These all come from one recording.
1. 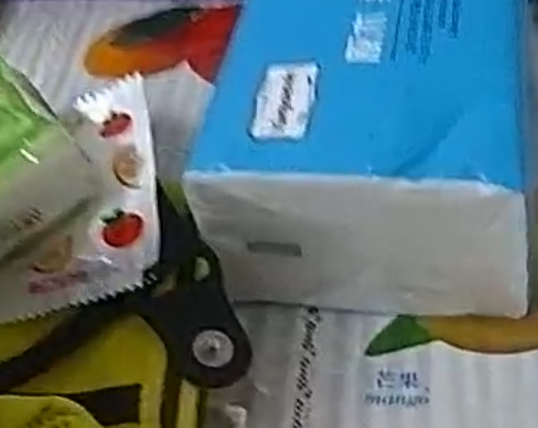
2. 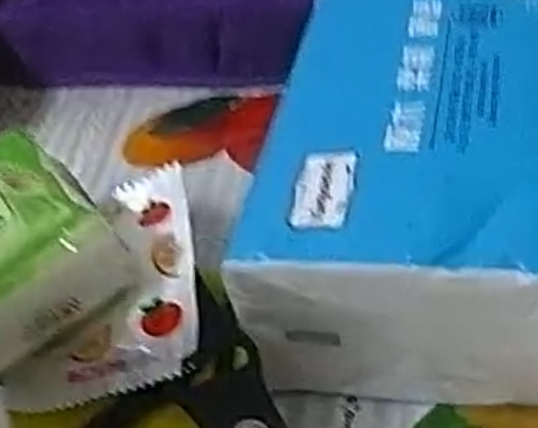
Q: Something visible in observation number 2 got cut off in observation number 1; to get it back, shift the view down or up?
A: up
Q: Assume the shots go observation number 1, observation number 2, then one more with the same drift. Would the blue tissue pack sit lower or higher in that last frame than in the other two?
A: lower
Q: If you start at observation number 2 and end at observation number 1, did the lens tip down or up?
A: down
